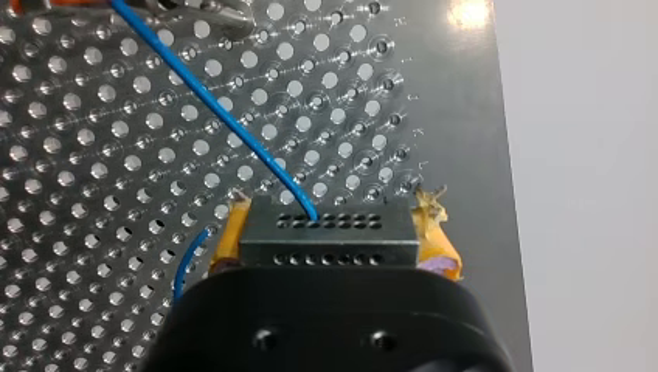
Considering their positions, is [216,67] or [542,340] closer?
[216,67]

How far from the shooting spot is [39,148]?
0.882 ft

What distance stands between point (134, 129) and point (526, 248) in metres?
0.272

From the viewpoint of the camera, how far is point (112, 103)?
268mm

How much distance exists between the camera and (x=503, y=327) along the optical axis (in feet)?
1.118

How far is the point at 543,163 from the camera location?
0.317 metres

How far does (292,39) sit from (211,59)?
4.9 centimetres

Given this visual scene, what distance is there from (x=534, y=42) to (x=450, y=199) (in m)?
0.110

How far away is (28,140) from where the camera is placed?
267mm

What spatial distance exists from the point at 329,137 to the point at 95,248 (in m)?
0.161

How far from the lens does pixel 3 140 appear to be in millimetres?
266

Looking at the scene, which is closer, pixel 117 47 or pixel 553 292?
pixel 117 47

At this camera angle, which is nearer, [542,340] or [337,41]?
[337,41]

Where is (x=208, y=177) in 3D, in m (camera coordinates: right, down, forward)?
(-0.077, -0.014, 0.295)

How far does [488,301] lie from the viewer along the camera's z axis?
33.5 centimetres

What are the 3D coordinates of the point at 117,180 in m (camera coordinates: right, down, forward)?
(-0.128, -0.011, 0.281)

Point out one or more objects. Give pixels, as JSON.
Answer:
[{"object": "dark grey connector", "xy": [326, 241]}, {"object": "blue cable", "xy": [228, 120]}]

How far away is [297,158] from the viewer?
0.297 meters
